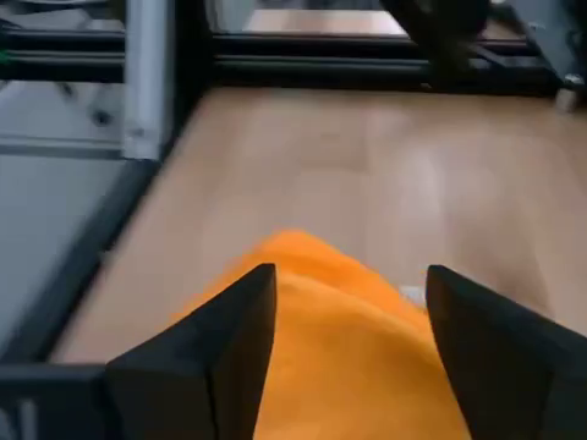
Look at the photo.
Please verify whether the lens is less than 50mm from pixel (x=175, y=336). -> no
Work out whether pixel (x=389, y=414) or pixel (x=360, y=23) is the more distant one. -> pixel (x=360, y=23)
Find the real distance, not the image one, between pixel (x=335, y=352) and pixel (x=543, y=251). -> 140mm
How far would I have to move to get from pixel (x=384, y=77) to pixel (x=360, y=23) in a straight line? -> 151mm
What's the camera's distance to pixel (x=335, y=352)? -> 165mm
Depth estimate for pixel (x=25, y=69), please. -> 416mm
